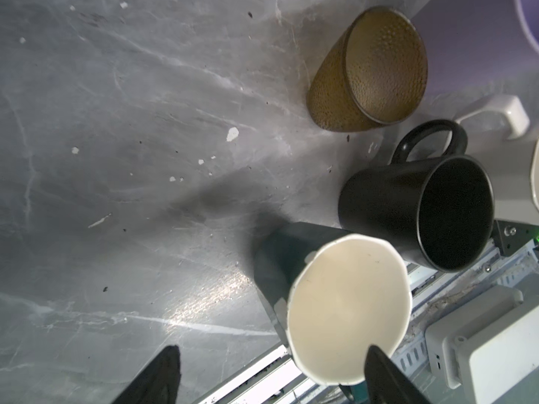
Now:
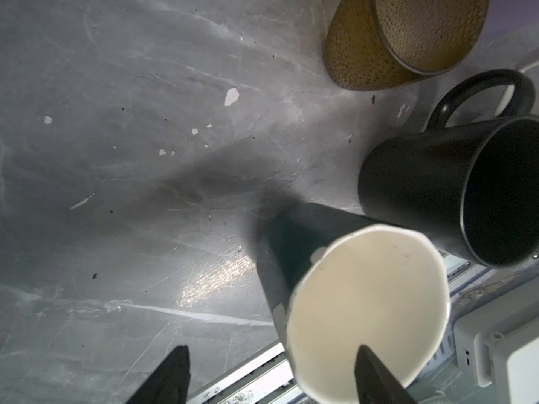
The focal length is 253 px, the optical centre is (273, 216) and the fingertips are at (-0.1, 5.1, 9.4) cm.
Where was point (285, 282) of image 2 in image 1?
[284, 278]
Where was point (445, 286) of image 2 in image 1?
[408, 287]
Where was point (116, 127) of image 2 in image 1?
[134, 157]
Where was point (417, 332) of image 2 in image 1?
[387, 326]
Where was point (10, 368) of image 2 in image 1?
[15, 381]
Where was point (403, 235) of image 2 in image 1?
[373, 243]
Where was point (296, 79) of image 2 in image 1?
[285, 121]
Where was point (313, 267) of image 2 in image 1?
[307, 266]
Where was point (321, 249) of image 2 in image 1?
[312, 252]
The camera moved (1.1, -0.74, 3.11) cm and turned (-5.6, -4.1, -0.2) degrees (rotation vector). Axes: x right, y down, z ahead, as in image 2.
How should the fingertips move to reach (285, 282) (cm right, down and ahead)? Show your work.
Same point in image 1: (284, 278)
Lens distortion: small
Without the rotation = (284, 278) rotated by (5.6, 4.1, 0.2) degrees = (302, 253)
Parallax in y = 253 - 282 = -29 px
Pixels from centre = 253 - 216 = 37 px
Depth = (focal length · move down - pixels from centre · move ahead) / parallax = (253 · (-0.74) - 37 · 3.11) / (-29) = (-187.22 - 115.07) / (-29) = -302.29 / (-29) = 10.4 cm
Right of the camera ≈ 0.5 cm
Down from the camera ≈ 2.5 cm
From the fingertips = (right, down, depth) - fingertips = (0.5, 2.5, 10.4) - (-0.1, 5.1, 9.4) = (0.6, -2.6, 1.0) cm
Is that point where the fingertips would close? no
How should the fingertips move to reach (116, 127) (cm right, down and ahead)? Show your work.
Same point in image 1: (134, 157)
Lens distortion: small
Without the rotation = (134, 157) rotated by (5.6, 4.1, 0.2) degrees = (154, 132)
Parallax in x = 154 - 116 = 38 px
Pixels from centre = 154 - 273 = -119 px
Depth = (focal length · move right - pixels from centre · move ahead) / parallax = (253 · 1.1 - (-119) · 3.11) / 38 = (278.3 - (-370.09)) / 38 = 648.39 / 38 = 17.1 cm
Right of the camera ≈ -10.6 cm
Down from the camera ≈ -5.7 cm
From the fingertips = (right, down, depth) - fingertips = (-10.6, -5.7, 17.1) - (-0.1, 5.1, 9.4) = (-10.5, -10.8, 7.7) cm
Is that point where the fingertips would close? no
